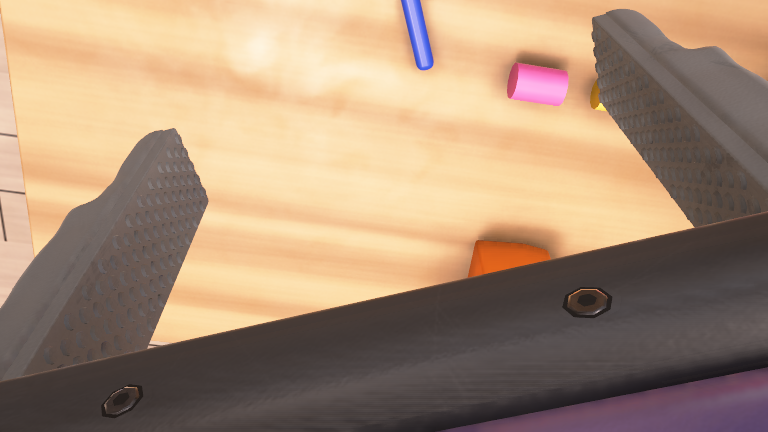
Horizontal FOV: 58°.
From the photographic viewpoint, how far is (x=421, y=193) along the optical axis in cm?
42.9

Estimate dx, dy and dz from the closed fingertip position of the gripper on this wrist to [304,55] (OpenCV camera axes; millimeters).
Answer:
(-45, -61, 195)

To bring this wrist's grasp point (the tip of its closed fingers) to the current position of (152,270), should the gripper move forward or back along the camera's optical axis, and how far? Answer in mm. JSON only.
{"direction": "back", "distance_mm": 31}

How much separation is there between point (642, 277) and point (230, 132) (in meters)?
0.358

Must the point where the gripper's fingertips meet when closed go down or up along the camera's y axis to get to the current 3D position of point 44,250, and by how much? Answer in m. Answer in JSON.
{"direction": "down", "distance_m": 0.034}

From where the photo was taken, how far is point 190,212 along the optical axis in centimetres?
18.0

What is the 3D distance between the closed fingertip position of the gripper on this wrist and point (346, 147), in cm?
22.8

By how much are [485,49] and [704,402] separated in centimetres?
34.2

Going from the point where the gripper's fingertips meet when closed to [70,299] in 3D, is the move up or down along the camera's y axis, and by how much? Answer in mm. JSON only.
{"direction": "down", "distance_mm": 42}

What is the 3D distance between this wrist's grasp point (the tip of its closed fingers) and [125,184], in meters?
0.069

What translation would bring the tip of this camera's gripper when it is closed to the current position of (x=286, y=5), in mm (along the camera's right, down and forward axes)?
(-52, -84, 179)

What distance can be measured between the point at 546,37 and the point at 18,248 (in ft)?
4.608

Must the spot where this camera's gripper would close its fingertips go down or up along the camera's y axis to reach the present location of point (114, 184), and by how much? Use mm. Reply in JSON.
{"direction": "down", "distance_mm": 20}

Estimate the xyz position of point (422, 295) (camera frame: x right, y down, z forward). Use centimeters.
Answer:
(0.4, 0.9, 7.6)

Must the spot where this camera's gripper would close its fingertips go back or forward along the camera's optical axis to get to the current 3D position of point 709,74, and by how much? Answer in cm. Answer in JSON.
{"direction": "back", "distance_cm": 5.8}

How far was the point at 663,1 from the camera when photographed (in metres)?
0.365

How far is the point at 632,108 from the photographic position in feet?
0.499

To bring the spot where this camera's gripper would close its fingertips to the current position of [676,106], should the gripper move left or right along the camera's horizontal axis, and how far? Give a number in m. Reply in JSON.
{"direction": "right", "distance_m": 0.051}

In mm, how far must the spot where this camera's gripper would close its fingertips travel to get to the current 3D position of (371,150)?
229

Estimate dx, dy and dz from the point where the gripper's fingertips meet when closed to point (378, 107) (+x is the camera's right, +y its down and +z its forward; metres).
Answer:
(-0.004, -0.036, 0.213)
